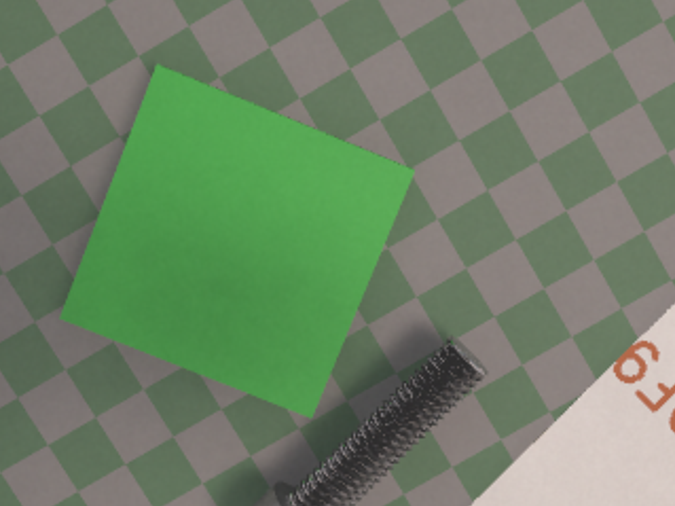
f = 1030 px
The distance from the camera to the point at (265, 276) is 186 mm.
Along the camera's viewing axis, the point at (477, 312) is 189 mm out.
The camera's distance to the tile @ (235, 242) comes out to 185 mm.
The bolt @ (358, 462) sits 182 mm from the camera.
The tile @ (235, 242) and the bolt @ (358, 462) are 44 mm apart.
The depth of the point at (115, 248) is 186 mm.
